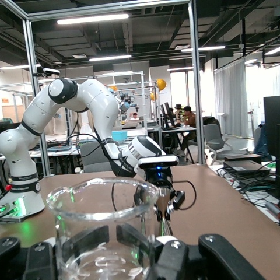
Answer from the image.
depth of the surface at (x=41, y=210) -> I'd estimate 104.0 cm.
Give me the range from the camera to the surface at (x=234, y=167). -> 138.8 cm from the camera.
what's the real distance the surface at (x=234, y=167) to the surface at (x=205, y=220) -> That's roughly 62.1 cm.
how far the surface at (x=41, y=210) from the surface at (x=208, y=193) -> roughly 81.3 cm
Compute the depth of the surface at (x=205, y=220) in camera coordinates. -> Estimated at 87.5 cm.
